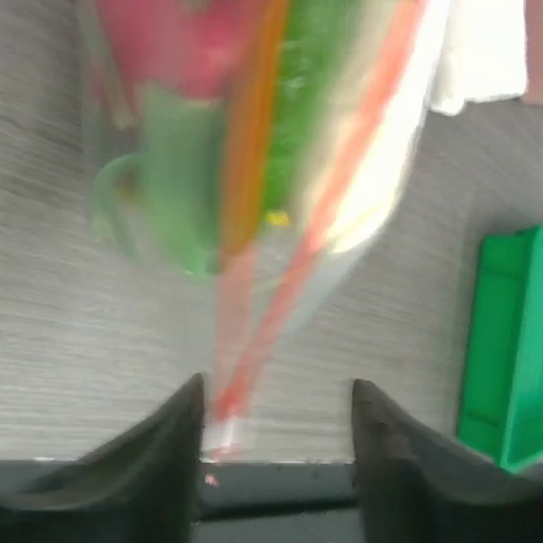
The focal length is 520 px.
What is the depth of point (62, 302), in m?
0.265
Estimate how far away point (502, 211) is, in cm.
54.0
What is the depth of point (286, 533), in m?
0.406
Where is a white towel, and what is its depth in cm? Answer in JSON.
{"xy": [483, 67], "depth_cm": 37.8}
